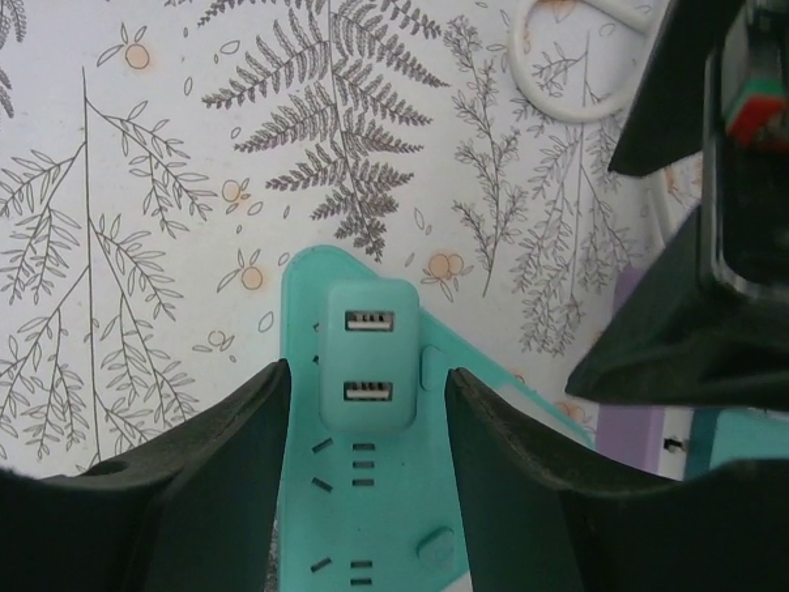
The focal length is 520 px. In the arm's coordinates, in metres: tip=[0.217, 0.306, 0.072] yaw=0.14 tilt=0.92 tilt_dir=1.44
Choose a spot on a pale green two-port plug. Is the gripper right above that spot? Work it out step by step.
Pale green two-port plug: pixel (369, 360)
Where the gripper would land: (363, 376)
Gap right in the image ≈ 0.002 m
Gap up in the image ≈ 0.005 m
Image right, in the arm's axes = (cos(yaw), sin(yaw)) = (cos(0.14), sin(0.14)) = (0.990, 0.140)
Image up, in the arm's axes = (-sin(yaw), cos(yaw)) = (-0.140, 0.990)
Move = gap right × image right + gap up × image up = 0.002 × (0.990, 0.140) + 0.005 × (-0.140, 0.990) = (0.001, 0.005) m
Goal = tip + move = (0.217, 0.306) + (0.001, 0.005) = (0.218, 0.311) m
Distance to move = √(0.001² + 0.005²) = 0.005 m
Lined up (within 0.02 m)? 0.005 < 0.02, so yes
